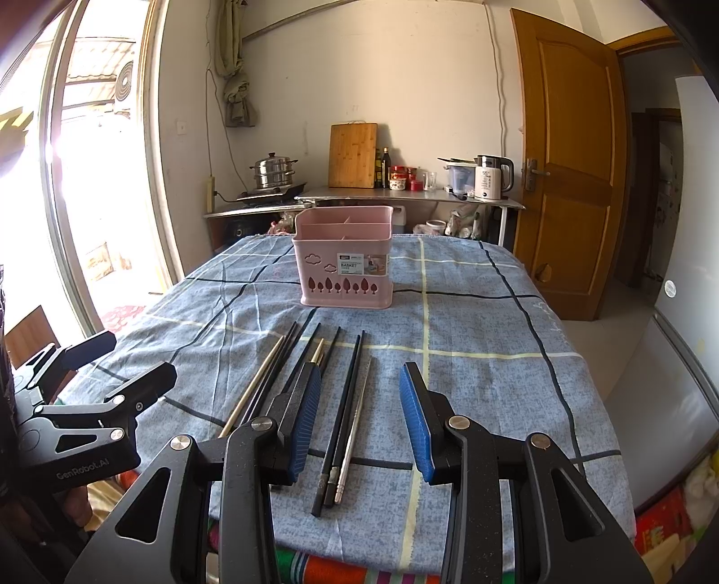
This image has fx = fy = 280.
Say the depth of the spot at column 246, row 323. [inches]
16 in
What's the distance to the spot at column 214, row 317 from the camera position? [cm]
42 cm
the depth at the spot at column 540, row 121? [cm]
98 cm
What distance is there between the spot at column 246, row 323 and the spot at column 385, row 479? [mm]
305 mm
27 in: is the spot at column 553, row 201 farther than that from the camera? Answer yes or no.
Yes
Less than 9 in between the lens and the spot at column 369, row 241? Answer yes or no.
No
